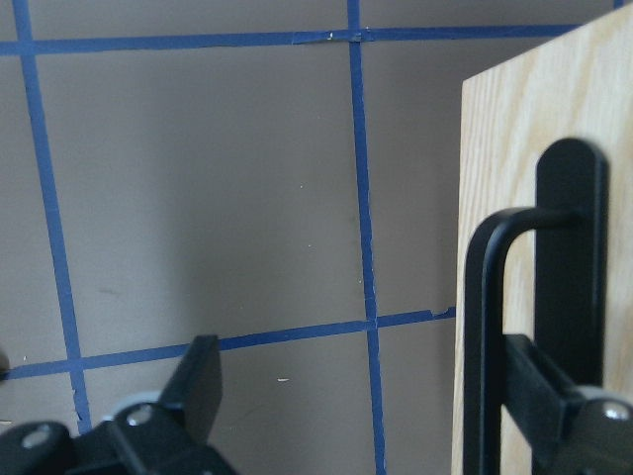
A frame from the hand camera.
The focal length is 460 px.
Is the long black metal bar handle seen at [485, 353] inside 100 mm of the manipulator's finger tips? Yes.
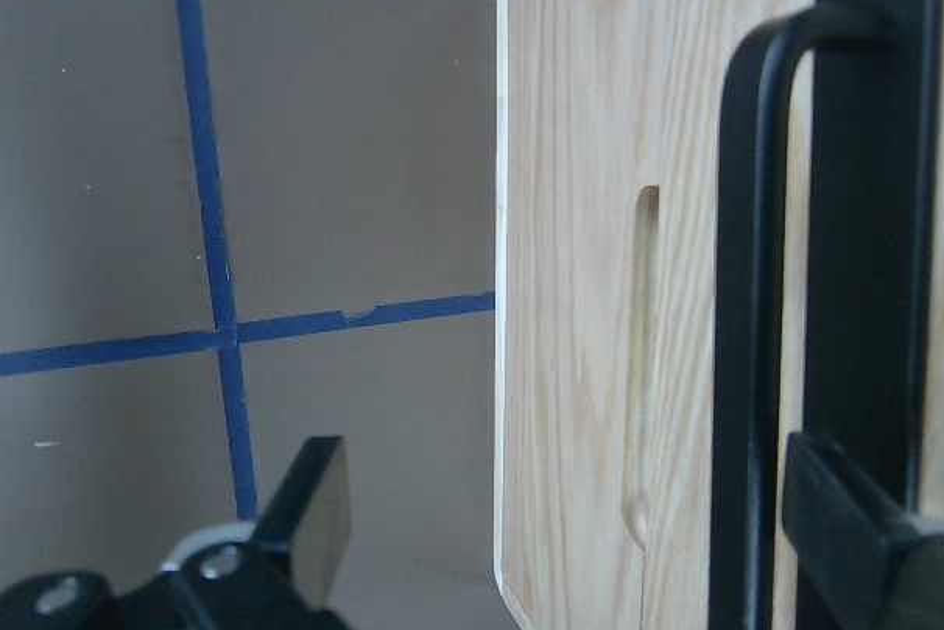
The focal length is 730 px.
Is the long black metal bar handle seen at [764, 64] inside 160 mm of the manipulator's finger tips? Yes.
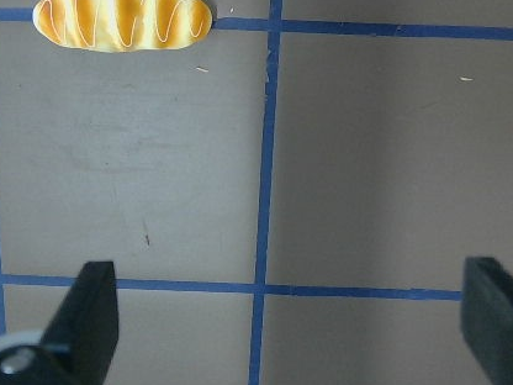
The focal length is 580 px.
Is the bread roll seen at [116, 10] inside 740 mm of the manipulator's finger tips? Yes.
